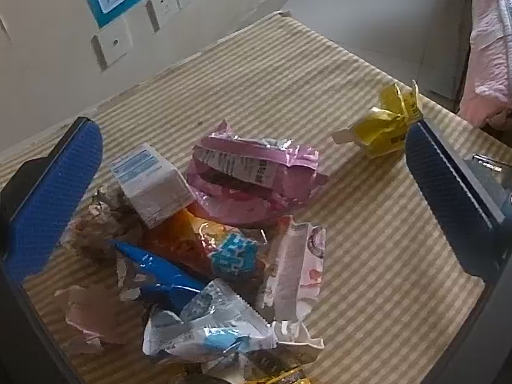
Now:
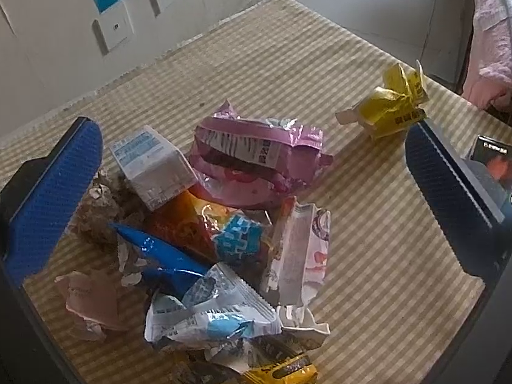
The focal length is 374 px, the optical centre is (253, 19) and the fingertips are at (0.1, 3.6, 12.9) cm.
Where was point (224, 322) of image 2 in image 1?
[220, 336]
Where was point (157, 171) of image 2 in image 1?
[155, 189]
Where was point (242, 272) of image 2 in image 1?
[238, 288]
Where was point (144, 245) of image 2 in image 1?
[142, 262]
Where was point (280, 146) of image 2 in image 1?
[277, 165]
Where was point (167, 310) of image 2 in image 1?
[165, 324]
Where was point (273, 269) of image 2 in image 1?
[268, 286]
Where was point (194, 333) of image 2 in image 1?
[191, 347]
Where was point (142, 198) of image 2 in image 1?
[141, 215]
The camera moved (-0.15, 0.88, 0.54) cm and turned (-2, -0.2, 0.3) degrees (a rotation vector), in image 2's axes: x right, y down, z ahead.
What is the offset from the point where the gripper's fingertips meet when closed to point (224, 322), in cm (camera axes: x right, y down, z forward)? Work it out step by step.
Same point in image 1: (220, 336)
Lens distortion: too large to triangulate
Estimated depth ~ 17.8 cm
Right of the camera ~ -1.8 cm
Down from the camera ~ 19.1 cm
From the fingertips = (right, down, depth) - fingertips = (-1.8, 19.1, 17.8) - (0.1, 3.6, 12.9) = (-1.9, 15.5, 4.9) cm
Between the fingers? no
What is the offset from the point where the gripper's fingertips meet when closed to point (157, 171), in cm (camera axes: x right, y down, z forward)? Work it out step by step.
Same point in image 1: (155, 189)
Lens distortion: too large to triangulate
Estimated depth ~ 28.2 cm
Right of the camera ~ -7.8 cm
Down from the camera ~ 12.4 cm
From the fingertips = (right, down, depth) - fingertips = (-7.8, 12.4, 28.2) - (0.1, 3.6, 12.9) = (-7.9, 8.8, 15.3) cm
Between the fingers? no
